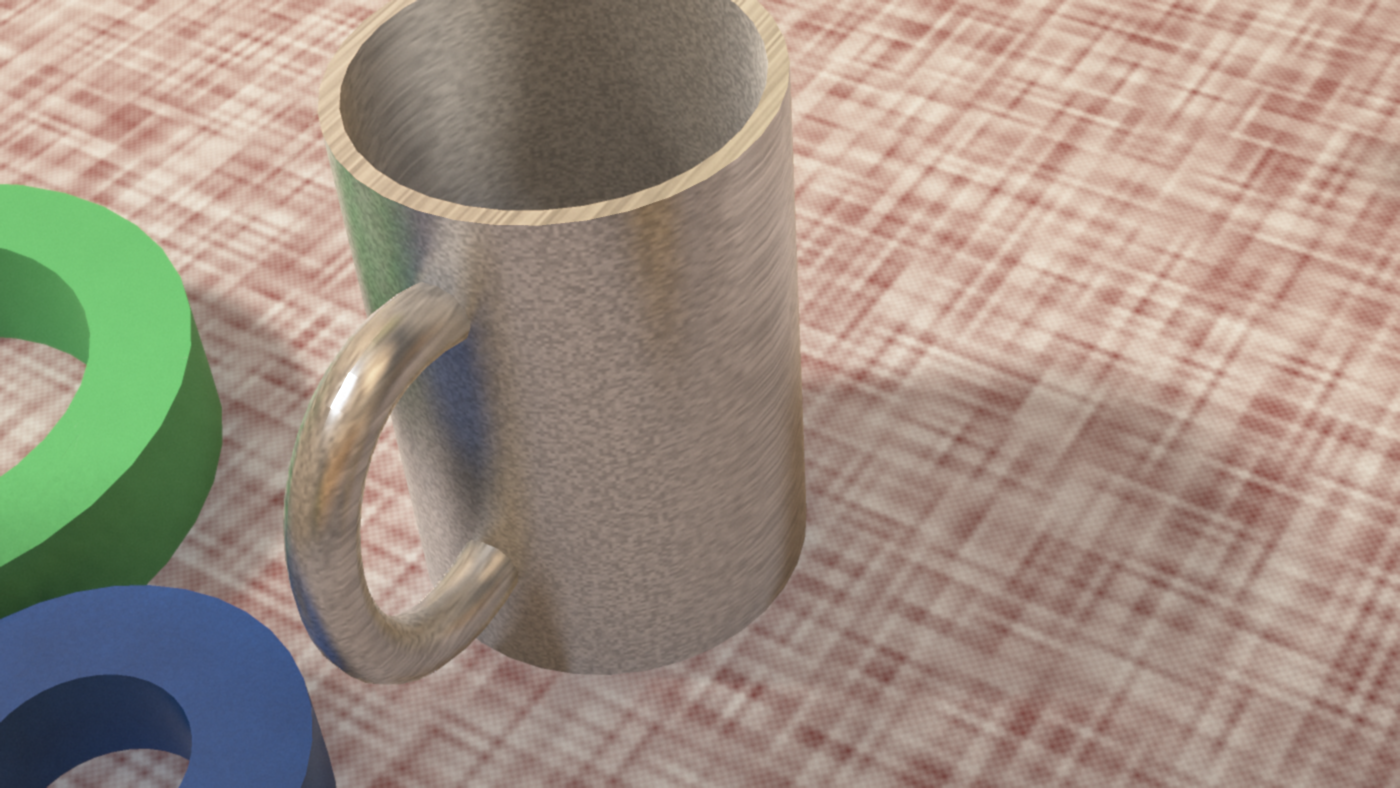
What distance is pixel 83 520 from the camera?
12.46 inches

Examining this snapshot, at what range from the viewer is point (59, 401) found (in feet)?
1.214

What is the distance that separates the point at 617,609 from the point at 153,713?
73 millimetres

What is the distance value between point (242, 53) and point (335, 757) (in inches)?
7.90

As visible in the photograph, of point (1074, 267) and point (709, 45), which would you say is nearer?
point (709, 45)

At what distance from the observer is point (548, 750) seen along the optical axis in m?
0.306

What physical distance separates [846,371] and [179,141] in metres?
0.161

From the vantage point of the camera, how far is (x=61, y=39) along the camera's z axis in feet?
1.504

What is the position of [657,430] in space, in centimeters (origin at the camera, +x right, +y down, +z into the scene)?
(-0.6, 0.5, 28.0)

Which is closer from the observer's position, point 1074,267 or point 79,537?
point 79,537

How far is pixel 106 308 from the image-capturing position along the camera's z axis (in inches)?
13.82

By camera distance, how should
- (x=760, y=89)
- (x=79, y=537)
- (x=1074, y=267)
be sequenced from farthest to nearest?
(x=1074, y=267), (x=79, y=537), (x=760, y=89)

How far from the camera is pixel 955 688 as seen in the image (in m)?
0.310

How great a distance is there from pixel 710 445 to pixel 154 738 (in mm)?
100

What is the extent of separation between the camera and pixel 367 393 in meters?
0.252

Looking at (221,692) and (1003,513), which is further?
(1003,513)

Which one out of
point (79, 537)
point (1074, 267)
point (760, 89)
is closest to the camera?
point (760, 89)

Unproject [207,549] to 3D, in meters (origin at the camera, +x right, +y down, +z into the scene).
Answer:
(-0.085, 0.027, 0.341)

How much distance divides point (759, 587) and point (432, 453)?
5.9 cm

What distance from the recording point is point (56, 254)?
36.3 centimetres

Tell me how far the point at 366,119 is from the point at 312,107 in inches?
5.92

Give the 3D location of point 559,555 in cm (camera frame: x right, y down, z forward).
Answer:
(-2.1, 2.4, 29.6)

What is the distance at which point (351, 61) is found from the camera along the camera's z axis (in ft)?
0.921
